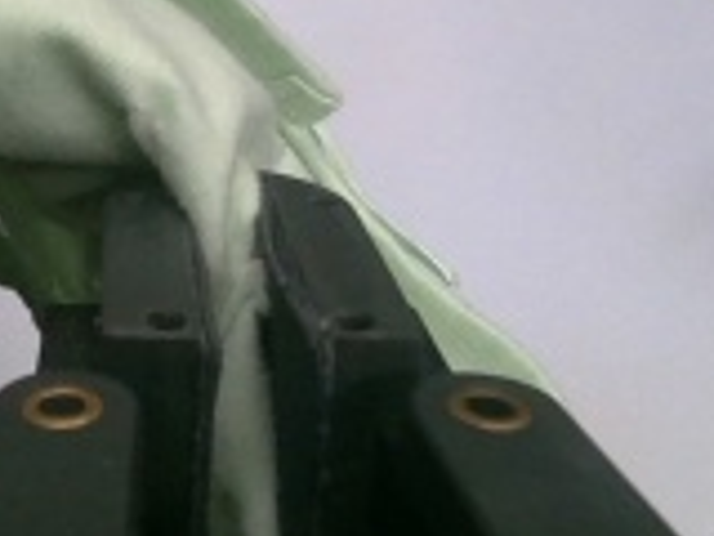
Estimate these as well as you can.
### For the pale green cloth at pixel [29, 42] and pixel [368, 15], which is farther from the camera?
pixel [368, 15]

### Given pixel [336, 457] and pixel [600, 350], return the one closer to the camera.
pixel [336, 457]

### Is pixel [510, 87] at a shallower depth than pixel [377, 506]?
Nope.

